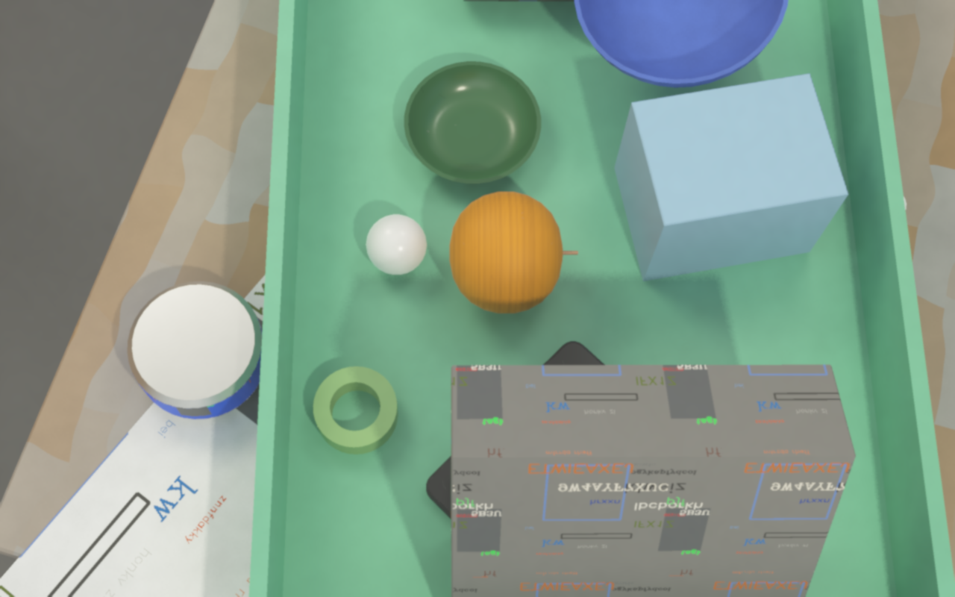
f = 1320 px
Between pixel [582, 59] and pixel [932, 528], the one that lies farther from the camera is pixel [582, 59].
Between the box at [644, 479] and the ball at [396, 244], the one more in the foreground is the box.
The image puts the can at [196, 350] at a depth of 83 centimeters.
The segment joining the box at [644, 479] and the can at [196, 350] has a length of 31 centimeters.
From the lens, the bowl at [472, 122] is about 92 centimeters away.
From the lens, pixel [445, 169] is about 90 centimeters away.
